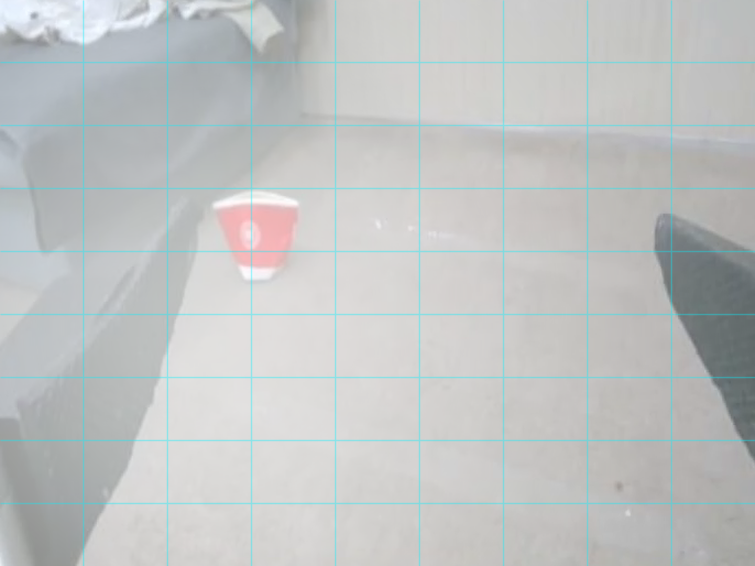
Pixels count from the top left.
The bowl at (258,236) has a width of 12.9 cm.
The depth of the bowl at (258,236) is 92.4 cm.
